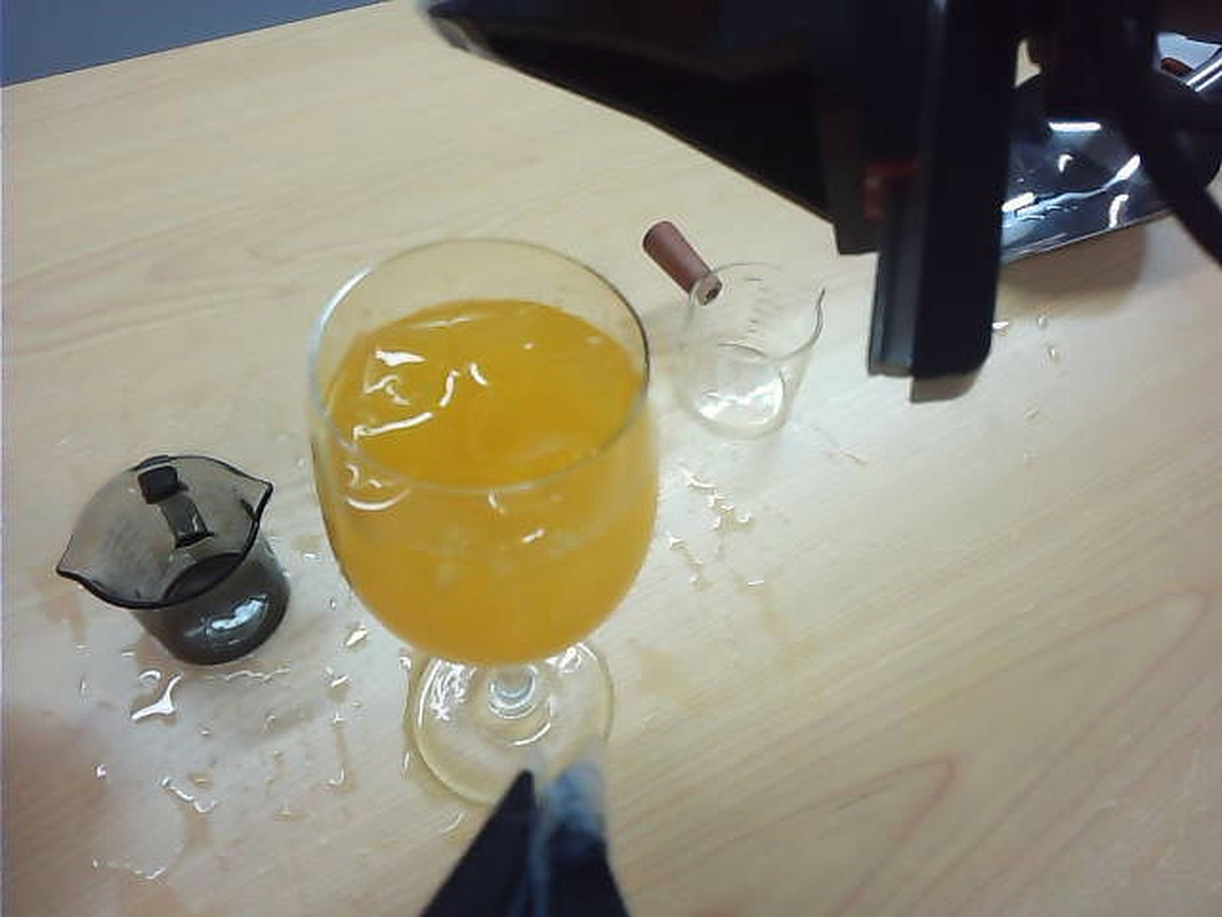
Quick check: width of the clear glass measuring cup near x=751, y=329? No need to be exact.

Maybe 6 cm.

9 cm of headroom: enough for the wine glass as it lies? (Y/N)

N

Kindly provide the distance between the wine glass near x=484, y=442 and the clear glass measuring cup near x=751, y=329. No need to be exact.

roughly 30 cm

